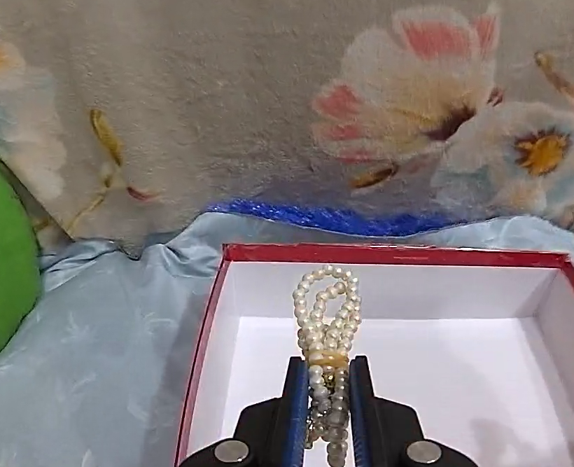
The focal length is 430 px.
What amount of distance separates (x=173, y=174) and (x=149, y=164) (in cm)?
2.9

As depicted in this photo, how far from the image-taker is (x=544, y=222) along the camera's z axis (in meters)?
0.470

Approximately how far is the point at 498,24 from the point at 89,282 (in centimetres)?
50.1

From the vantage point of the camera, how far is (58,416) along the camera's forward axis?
0.314 meters

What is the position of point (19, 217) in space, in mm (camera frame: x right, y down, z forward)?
(-318, -23, 441)

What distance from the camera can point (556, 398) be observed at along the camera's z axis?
12.65 inches

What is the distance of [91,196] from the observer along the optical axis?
46.9 centimetres

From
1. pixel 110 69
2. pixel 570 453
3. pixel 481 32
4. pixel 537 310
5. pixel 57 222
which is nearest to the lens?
pixel 570 453

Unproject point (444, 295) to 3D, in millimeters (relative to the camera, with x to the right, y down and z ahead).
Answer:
(150, 59, 391)

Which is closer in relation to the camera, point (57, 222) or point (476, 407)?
point (476, 407)

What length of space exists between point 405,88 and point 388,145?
6.7 centimetres

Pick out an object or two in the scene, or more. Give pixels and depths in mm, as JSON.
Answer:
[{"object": "grey floral blanket", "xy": [256, 11], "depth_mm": 340}, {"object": "open red box", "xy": [566, 351], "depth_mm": 336}]

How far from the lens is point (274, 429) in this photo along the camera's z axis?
3.31 inches

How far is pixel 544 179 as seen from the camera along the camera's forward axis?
446 millimetres

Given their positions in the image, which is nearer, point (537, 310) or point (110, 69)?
point (110, 69)

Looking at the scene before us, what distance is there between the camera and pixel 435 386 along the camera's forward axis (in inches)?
13.72

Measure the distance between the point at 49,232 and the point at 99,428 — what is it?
0.291m

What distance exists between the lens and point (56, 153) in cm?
42.5
